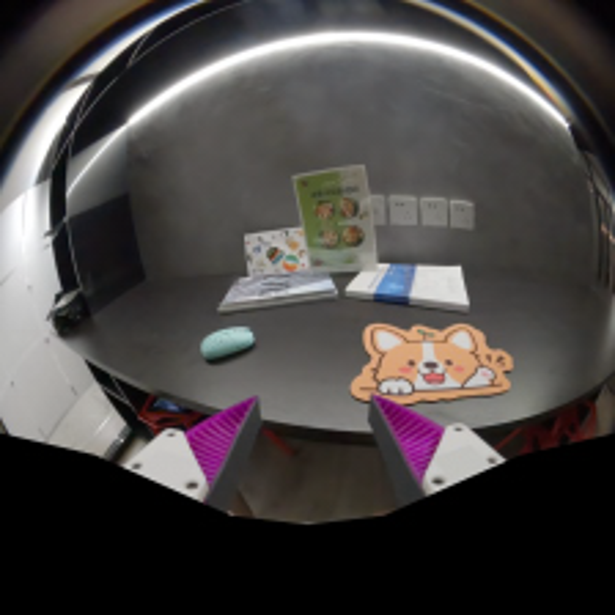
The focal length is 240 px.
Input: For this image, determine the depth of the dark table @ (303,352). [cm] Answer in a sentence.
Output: Along the camera's viewing axis, the dark table @ (303,352) is 40.3 centimetres out.
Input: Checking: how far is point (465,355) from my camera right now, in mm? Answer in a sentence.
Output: Point (465,355) is at a depth of 327 millimetres.
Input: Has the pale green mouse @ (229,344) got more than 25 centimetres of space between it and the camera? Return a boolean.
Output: True
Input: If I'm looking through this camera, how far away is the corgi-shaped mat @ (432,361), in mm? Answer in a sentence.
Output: Relative to the camera, the corgi-shaped mat @ (432,361) sits at a depth of 333 millimetres.
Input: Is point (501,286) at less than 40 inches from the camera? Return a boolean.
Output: True
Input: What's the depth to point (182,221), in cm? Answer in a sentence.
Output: Point (182,221) is at a depth of 86.4 centimetres.
